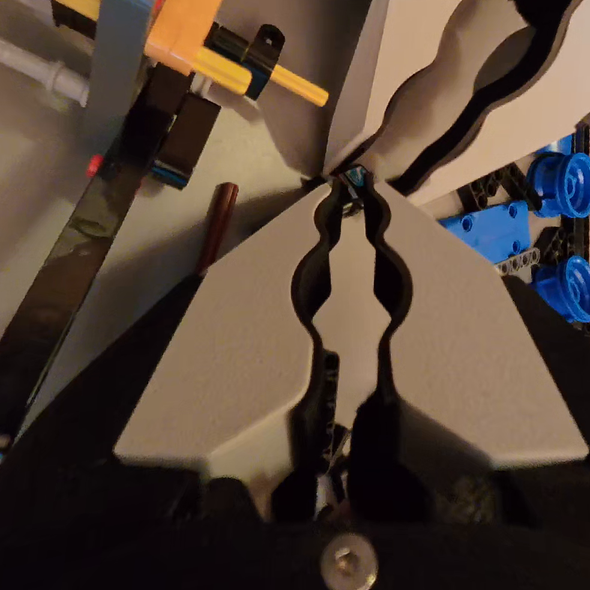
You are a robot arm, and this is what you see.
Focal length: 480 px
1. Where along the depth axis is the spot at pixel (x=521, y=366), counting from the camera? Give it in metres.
Maybe 0.074 metres.
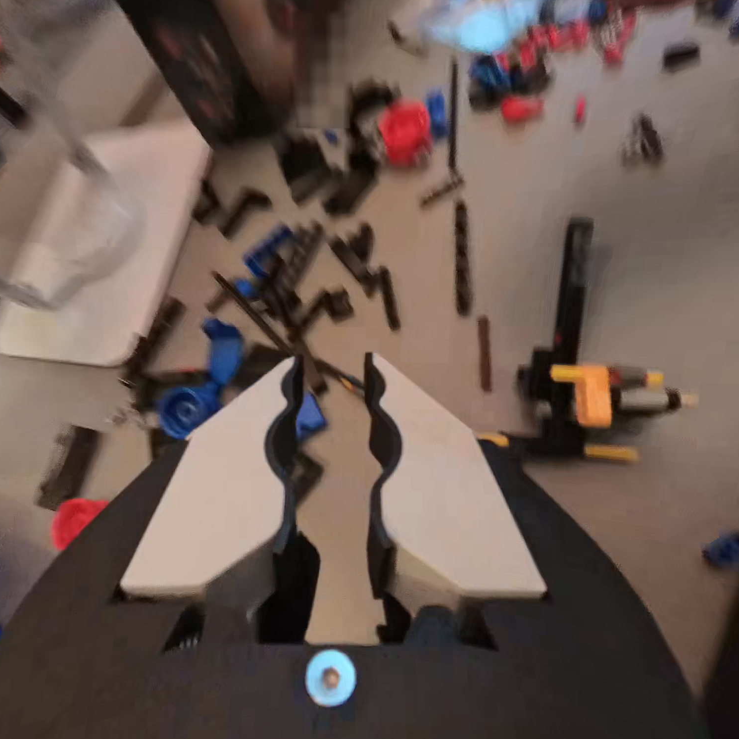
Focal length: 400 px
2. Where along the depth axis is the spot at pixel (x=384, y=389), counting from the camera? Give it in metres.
Maybe 0.114 metres.
